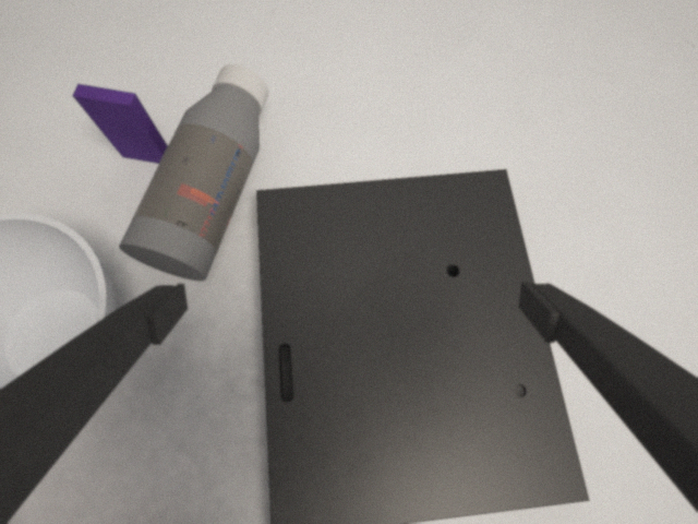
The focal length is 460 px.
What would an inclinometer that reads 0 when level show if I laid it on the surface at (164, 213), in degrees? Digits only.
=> 2
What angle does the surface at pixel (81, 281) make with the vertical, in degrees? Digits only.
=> 34
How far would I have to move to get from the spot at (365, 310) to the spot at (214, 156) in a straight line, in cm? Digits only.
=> 10.9
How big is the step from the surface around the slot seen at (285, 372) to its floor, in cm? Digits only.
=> 1.2
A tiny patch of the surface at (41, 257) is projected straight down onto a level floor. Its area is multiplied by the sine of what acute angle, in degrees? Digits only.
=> 28
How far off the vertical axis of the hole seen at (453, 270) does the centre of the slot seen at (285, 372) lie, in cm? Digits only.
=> 9.9
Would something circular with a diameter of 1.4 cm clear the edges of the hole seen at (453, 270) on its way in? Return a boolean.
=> false
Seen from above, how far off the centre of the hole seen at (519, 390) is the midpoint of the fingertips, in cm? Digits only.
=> 8.5
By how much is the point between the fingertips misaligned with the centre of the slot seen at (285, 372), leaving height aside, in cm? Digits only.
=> 3.3
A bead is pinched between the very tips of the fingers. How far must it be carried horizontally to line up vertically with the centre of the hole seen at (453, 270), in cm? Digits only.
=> 6.7
